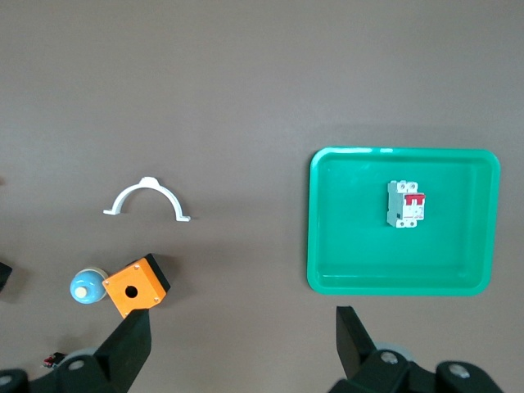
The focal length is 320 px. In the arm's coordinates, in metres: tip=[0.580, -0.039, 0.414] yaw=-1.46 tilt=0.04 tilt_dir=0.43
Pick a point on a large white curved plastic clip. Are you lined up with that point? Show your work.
Large white curved plastic clip: at (151, 183)
Spot straight below the gripper: (258, 212)
Error right in the image ≈ -0.188 m
Error up in the image ≈ 0.054 m
Image right, in the arm's axes = (cos(yaw), sin(yaw)) = (cos(-1.46), sin(-1.46)) = (0.111, -0.994)
Image up, in the arm's axes = (-sin(yaw), cos(yaw)) = (0.994, 0.111)
Move = error right · image right + error up · image up = -0.188 · (0.111, -0.994) + 0.054 · (0.994, 0.111) = (0.033, 0.193) m
Goal = tip + move = (0.580, -0.039) + (0.033, 0.193) = (0.613, 0.154) m
Distance to move = √(0.033² + 0.193²) = 0.196 m
Lined up (within 0.02 m)? 0.196 ≥ 0.02, so no
